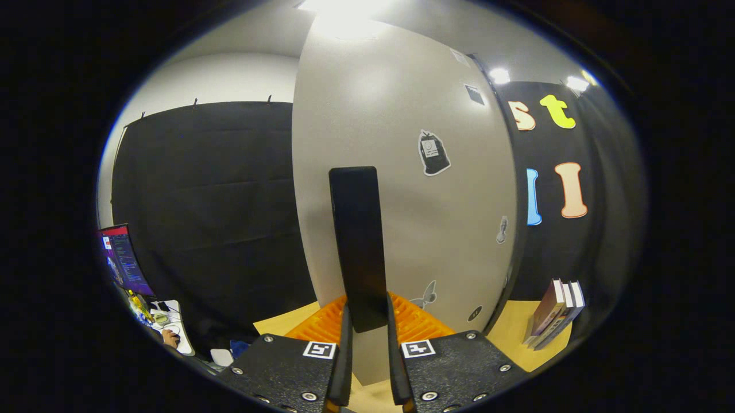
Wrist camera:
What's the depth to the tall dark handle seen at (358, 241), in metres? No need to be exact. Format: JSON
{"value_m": 0.11}
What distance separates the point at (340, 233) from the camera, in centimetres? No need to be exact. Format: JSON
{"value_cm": 11}
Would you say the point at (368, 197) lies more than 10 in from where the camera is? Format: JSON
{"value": false}
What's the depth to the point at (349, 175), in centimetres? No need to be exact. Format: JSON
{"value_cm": 11}
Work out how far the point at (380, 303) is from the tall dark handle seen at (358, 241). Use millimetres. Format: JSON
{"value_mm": 59}
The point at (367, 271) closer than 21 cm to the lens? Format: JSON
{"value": true}
